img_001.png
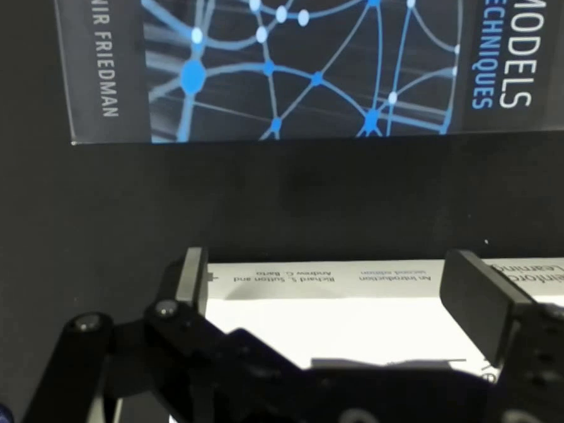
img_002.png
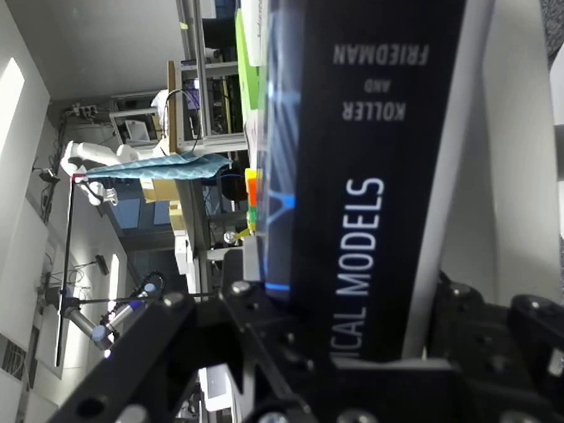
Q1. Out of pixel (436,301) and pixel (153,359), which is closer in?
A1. pixel (153,359)

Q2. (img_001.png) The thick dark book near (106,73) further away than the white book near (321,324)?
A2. No.

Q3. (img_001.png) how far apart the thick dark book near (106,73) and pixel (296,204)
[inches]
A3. 4.3

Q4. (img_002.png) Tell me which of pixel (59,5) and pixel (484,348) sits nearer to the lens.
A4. pixel (484,348)

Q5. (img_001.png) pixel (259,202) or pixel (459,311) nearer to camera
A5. pixel (459,311)

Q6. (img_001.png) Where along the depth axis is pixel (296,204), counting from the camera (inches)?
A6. 8.5

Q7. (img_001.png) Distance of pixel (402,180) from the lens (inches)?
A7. 8.7

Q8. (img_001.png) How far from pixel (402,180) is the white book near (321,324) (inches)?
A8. 3.2

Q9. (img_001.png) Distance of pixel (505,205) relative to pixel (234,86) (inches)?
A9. 6.2

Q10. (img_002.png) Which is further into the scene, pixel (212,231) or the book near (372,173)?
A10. pixel (212,231)

